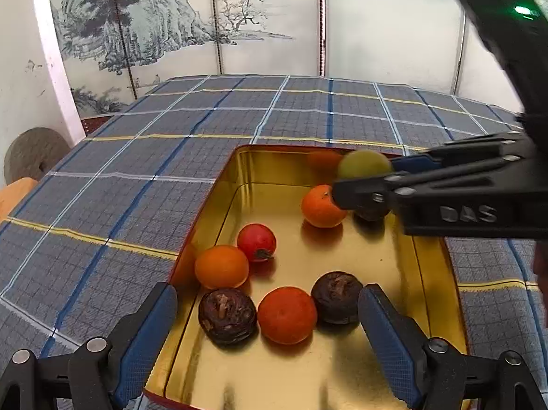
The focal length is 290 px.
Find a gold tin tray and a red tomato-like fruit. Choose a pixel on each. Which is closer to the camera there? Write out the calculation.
Gold tin tray: at (325, 384), depth ≈ 15.3 cm
Red tomato-like fruit: at (255, 239), depth ≈ 21.4 cm
Depths: 15.3 < 21.4
Answer: gold tin tray
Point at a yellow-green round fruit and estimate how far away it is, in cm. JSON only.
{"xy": [359, 163], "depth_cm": 16.4}
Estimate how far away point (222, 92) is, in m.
0.561
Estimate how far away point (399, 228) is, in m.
0.249
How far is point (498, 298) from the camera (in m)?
0.176
